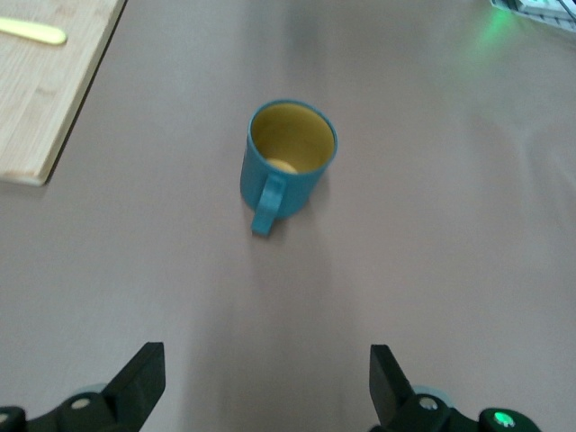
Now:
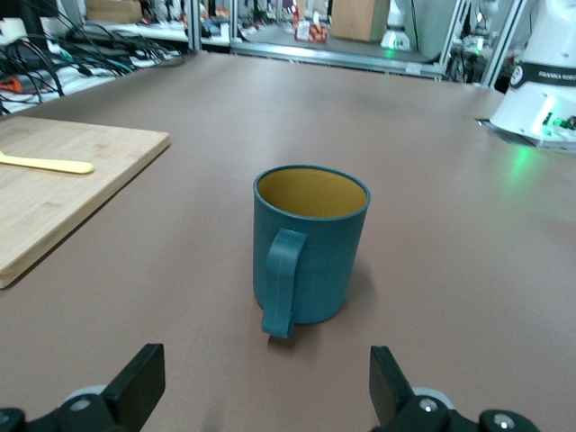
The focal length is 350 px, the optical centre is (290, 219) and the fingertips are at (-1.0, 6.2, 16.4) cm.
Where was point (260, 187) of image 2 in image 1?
[252, 127]
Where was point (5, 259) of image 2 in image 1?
[36, 161]
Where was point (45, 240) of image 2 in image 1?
[58, 138]
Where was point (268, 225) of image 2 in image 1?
[259, 168]
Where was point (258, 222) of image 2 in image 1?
[250, 163]
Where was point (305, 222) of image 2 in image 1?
[287, 175]
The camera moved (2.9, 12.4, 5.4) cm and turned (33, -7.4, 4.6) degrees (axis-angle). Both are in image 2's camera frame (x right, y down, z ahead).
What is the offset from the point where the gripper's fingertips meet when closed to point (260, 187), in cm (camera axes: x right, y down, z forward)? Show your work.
In image 1: (252, 127)
Lens distortion: small
With the camera's turn undone = (252, 127) rotated by (-33, 7.4, -4.6) degrees = (299, 336)
Disparity in y = 336 - 187 = 149 px
Pixels from centre = 336 - 219 = 117 px
Depth = (focal length * move down - pixels from centre * move ahead) / disparity = (350 * 12.4 - 117 * 5.4) / 149 = (4340 - 631.8) / 149 = 3708.2 / 149 = 24.9 cm
Right of the camera = (x - centre x) * depth / focal length = (260 - 290) * 24.9 / 350 = -2.1 cm
Down from the camera = (y - centre y) * depth / focal length = (187 - 219) * 24.9 / 350 = -2.3 cm
From the fingertips = (right, down, depth) - fingertips = (-2.1, -2.3, 24.9) - (-1.0, 6.2, 16.4) = (-1.1, -8.5, 8.5) cm
If I closed now, would that point be between the fingertips? no
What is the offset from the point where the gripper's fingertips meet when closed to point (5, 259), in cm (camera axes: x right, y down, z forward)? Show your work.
In image 1: (36, 161)
Lens distortion: small
With the camera's turn undone = (36, 161) rotated by (-33, 7.4, -4.6) degrees = (86, 388)
Disparity in y = 388 - 259 = 129 px
Pixels from centre = 388 - 219 = 169 px
Depth = (focal length * move down - pixels from centre * move ahead) / disparity = (350 * 12.4 - 169 * 5.4) / 129 = (4340 - 912.6) / 129 = 3427.4 / 129 = 26.6 cm
Right of the camera ≈ -21.9 cm
Down from the camera ≈ 3.1 cm
From the fingertips = (right, down, depth) - fingertips = (-21.9, 3.1, 26.6) - (-1.0, 6.2, 16.4) = (-20.9, -3.1, 10.2) cm
If I closed now, would that point be between the fingertips? no
